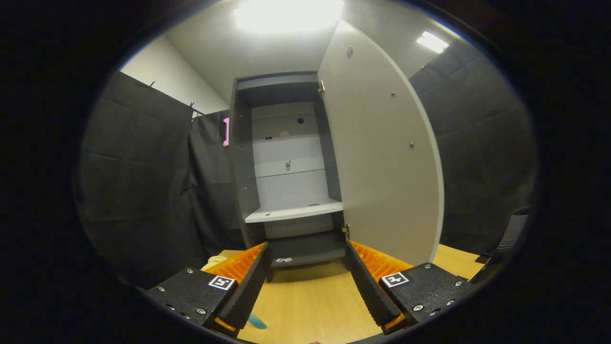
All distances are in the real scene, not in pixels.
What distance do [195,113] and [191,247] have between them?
1.560 m

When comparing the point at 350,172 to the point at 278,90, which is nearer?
the point at 350,172

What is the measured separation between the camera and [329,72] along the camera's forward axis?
0.408 metres

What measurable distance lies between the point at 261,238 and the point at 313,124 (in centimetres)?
69.5

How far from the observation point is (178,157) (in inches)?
35.38

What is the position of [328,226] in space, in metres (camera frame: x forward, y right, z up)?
(0.732, 0.094, -0.273)

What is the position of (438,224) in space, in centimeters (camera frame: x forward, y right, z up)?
(13.9, 16.4, -6.8)

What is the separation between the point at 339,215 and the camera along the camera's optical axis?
0.587m

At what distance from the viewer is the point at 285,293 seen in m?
0.394

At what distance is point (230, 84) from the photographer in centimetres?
203.0

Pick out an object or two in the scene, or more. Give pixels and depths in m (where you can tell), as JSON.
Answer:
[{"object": "worktop", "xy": [310, 306]}, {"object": "cabinet", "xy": [286, 167], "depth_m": 0.764}]

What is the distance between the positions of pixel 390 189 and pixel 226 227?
1.038 meters

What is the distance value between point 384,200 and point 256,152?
2.198 ft

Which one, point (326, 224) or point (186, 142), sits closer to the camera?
point (326, 224)

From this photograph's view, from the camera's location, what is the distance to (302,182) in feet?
2.513

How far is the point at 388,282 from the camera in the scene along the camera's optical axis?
6.1cm

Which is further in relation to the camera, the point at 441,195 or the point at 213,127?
the point at 213,127

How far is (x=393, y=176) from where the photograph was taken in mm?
236
